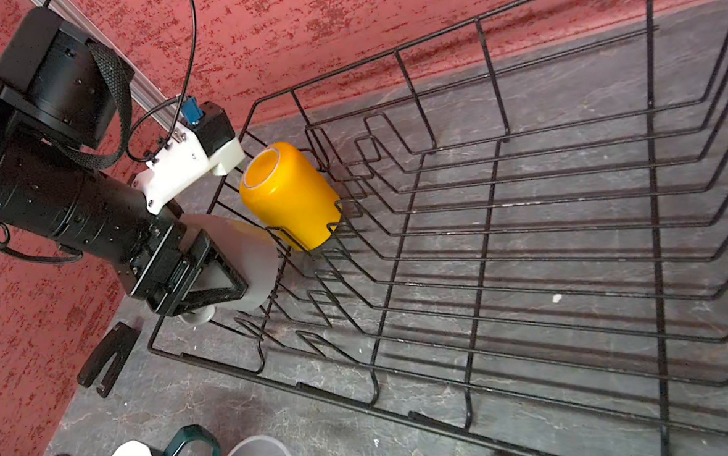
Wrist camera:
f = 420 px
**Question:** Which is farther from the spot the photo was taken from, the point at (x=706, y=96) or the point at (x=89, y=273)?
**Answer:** The point at (x=89, y=273).

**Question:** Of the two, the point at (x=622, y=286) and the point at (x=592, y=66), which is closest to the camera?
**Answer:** The point at (x=622, y=286).

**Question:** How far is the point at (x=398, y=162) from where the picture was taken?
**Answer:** 528 mm.

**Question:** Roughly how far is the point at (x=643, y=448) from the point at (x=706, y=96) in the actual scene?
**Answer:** 262 mm.

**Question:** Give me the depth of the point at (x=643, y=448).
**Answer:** 298 mm.

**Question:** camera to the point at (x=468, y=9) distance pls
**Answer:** 526 mm.

